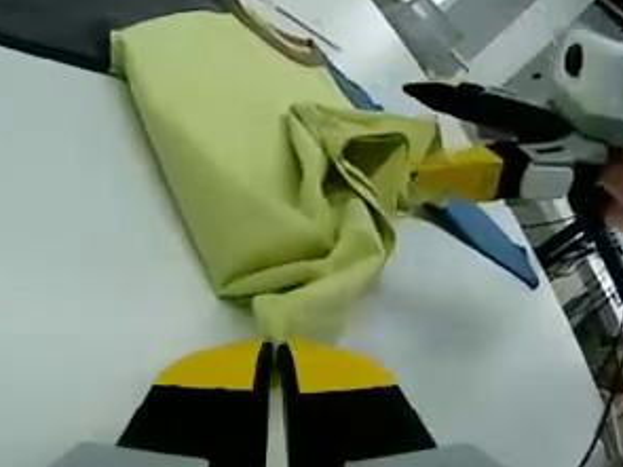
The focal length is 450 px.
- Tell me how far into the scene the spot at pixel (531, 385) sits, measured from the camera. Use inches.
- about 14.9 in
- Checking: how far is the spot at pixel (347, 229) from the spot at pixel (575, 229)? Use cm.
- about 94.5 cm
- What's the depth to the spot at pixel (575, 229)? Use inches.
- about 36.3 in
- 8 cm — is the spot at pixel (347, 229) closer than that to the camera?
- no
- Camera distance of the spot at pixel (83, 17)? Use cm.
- about 19.5 cm
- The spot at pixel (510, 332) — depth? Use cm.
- about 40.7 cm
